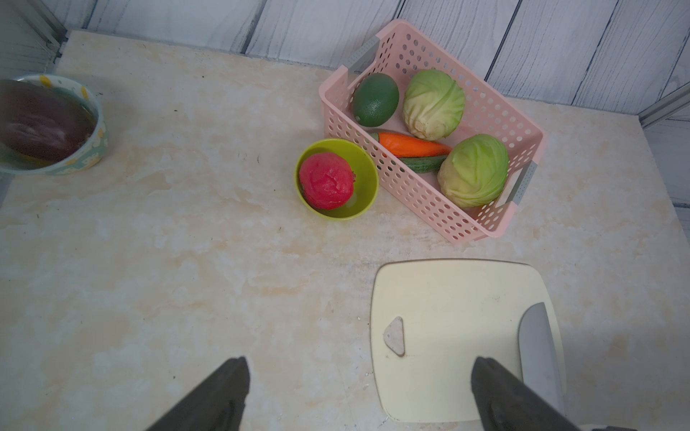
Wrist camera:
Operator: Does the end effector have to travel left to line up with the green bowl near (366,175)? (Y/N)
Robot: N
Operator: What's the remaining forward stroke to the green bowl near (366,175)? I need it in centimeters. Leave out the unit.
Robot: 27.0
